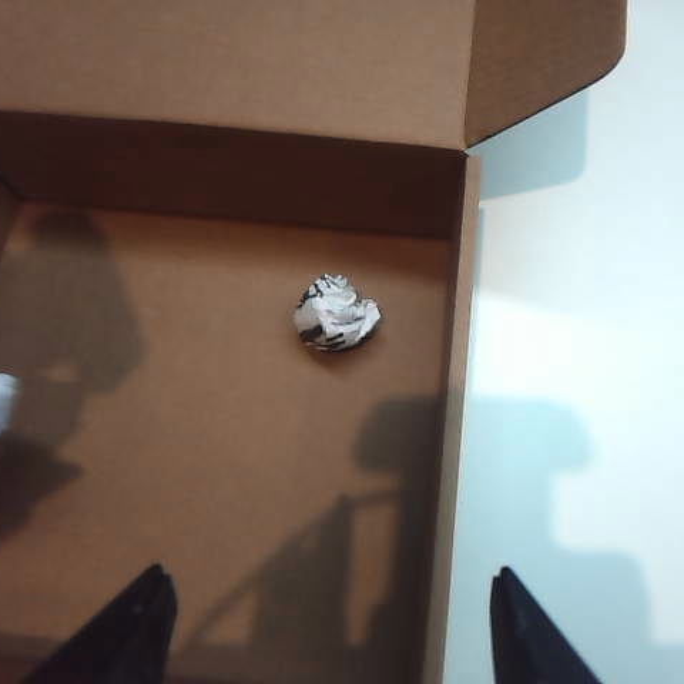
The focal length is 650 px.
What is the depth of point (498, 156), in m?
0.295
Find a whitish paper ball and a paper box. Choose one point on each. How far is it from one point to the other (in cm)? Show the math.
Whitish paper ball: pixel (334, 319), depth ≈ 24.5 cm
Paper box: pixel (156, 164), depth ≈ 25.5 cm
Gap in the image plane ≈ 9.4 cm
Depth gap = 25.5 − 24.5 = 1.0 cm
Straight-line distance = √(gap in the image plane² + depth gap²) = √(9.4² + 1.0²) = 9.5 cm
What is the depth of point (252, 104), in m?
0.233
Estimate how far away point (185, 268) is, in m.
0.278
